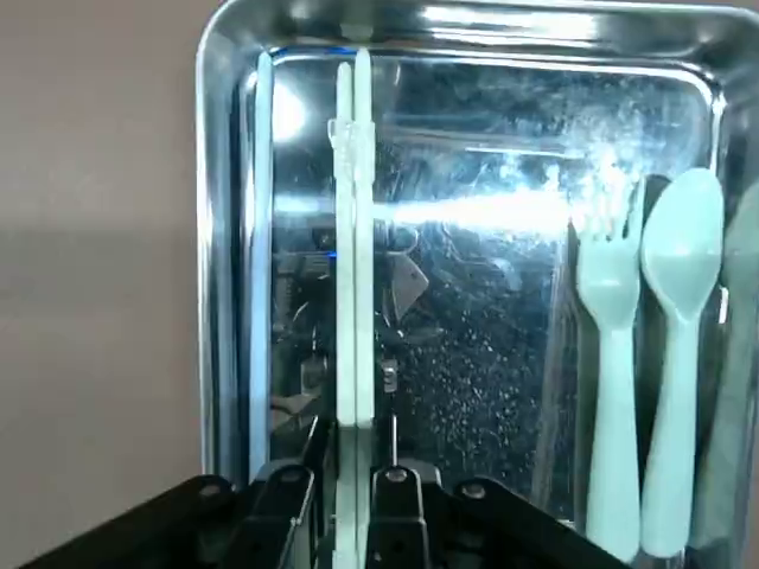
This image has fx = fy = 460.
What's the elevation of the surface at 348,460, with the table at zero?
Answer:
2.6 centimetres
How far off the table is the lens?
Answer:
17.0 centimetres
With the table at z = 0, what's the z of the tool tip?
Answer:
1.9 centimetres
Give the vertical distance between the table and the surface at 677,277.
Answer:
0.0 centimetres
